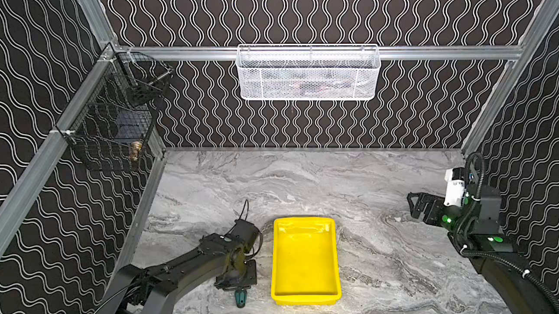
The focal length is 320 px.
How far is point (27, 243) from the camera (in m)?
0.657
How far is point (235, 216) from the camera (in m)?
1.047
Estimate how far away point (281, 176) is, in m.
1.150
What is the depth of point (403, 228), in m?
1.020
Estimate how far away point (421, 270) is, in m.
0.933
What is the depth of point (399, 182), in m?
1.133
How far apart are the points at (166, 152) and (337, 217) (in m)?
0.705
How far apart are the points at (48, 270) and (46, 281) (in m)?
0.024
